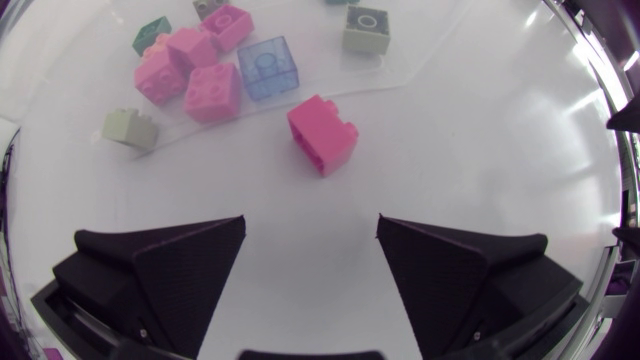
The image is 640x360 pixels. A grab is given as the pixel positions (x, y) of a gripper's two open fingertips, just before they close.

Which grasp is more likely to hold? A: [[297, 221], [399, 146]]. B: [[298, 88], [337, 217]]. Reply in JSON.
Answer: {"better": "B", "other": "slips"}

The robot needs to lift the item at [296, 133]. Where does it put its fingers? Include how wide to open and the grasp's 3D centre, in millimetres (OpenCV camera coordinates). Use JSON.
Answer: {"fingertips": [[289, 166], [356, 121]], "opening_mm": 46, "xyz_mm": [7, -11, 126]}

